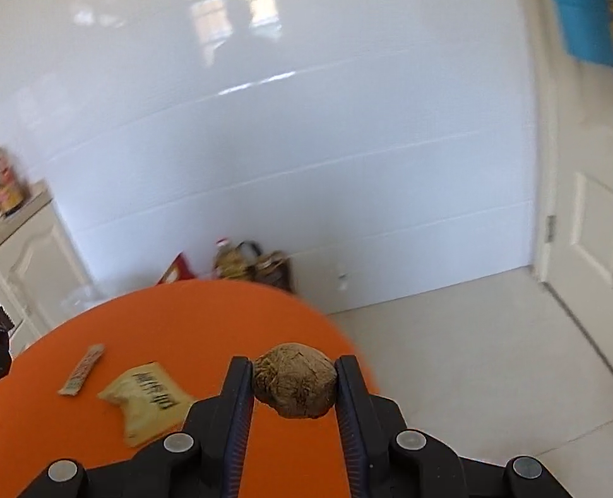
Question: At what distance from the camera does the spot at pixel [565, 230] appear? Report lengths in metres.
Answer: 1.17 metres.

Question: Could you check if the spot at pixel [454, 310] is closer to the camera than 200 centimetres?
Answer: Yes.

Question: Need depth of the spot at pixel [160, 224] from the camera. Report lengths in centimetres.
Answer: 131 centimetres.

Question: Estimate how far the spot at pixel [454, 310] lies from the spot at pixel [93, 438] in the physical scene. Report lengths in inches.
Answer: 52 inches.

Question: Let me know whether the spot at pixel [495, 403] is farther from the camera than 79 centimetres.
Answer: Yes.

